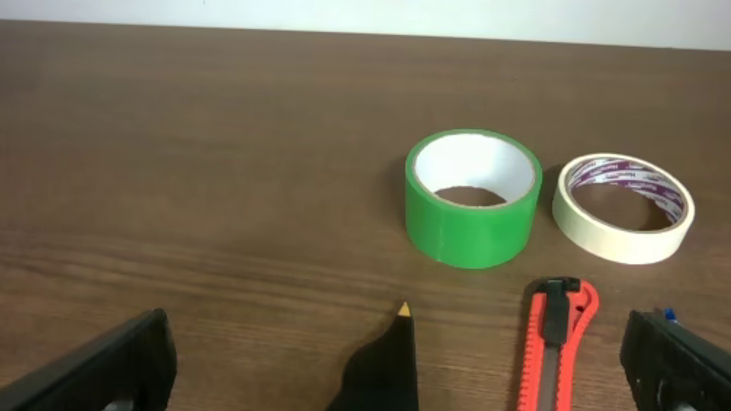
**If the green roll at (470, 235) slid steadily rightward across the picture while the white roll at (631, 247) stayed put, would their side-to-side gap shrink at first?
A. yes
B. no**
A.

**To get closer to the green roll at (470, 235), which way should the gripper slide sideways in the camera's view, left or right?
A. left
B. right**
B.

